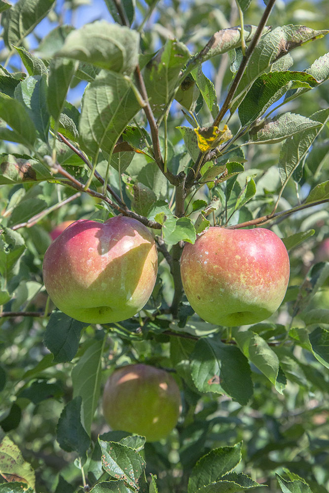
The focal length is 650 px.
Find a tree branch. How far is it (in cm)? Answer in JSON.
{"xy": [103, 198], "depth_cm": 45.8}
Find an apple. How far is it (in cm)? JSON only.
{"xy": [101, 269], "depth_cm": 43.6}
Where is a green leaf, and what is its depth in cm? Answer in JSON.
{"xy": [89, 381], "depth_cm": 55.9}
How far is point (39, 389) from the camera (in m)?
0.626
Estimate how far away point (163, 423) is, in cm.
62.9
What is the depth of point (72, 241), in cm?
44.6
